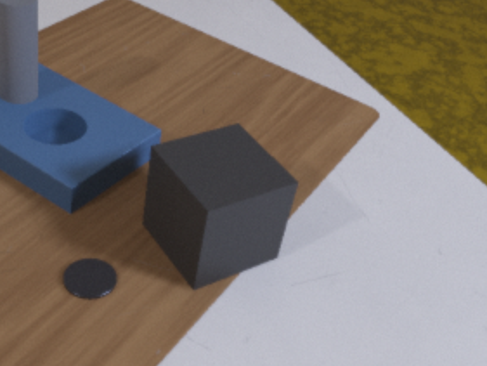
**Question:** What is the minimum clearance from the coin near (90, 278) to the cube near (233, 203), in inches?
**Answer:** 1 inch

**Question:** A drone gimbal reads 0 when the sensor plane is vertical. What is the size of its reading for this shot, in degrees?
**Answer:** 38°

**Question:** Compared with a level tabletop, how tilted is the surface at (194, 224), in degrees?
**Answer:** 90°

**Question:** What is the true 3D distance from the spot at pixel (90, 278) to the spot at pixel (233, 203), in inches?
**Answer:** 3 inches

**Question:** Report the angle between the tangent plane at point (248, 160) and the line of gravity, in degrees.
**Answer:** 90°

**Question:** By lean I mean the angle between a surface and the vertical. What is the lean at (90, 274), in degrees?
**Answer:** 90°

